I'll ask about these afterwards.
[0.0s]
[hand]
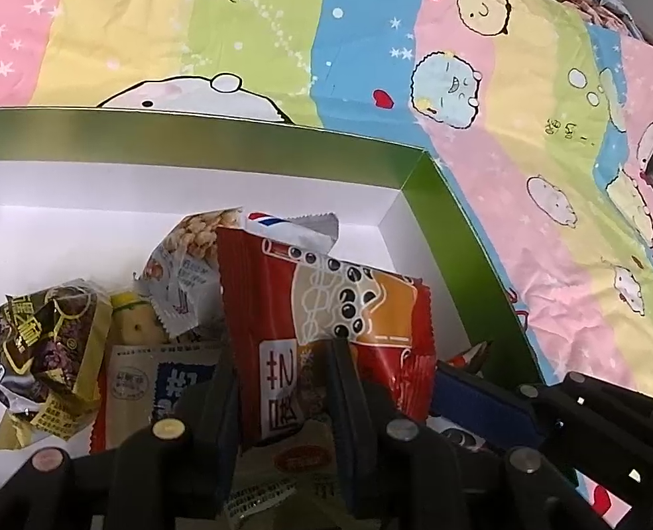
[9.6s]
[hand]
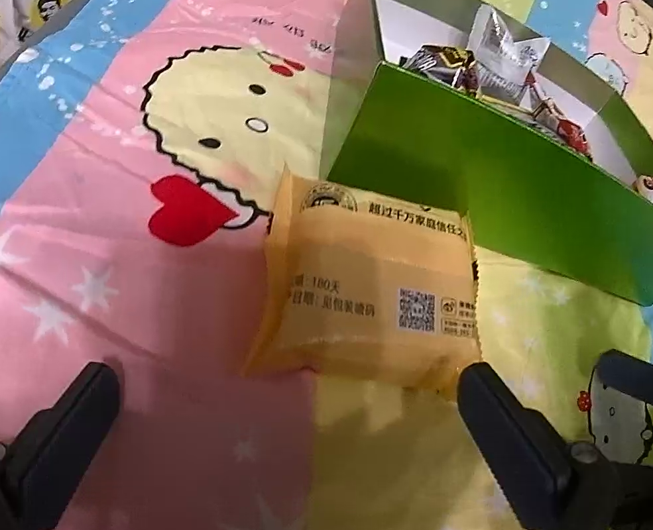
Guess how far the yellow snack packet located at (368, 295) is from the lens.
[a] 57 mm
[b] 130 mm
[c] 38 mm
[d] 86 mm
b
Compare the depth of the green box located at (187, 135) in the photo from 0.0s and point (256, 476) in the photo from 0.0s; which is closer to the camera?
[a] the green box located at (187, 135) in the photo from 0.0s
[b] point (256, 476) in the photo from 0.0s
b
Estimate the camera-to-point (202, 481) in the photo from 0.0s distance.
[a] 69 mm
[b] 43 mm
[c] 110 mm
a
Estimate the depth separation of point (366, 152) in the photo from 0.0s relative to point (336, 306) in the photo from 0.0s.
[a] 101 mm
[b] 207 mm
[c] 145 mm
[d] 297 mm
a
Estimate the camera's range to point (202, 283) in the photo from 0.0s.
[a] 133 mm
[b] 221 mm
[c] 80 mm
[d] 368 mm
a
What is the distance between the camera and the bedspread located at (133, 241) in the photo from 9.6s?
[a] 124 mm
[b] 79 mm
a
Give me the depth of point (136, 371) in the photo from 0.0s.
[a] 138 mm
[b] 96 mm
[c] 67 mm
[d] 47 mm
a
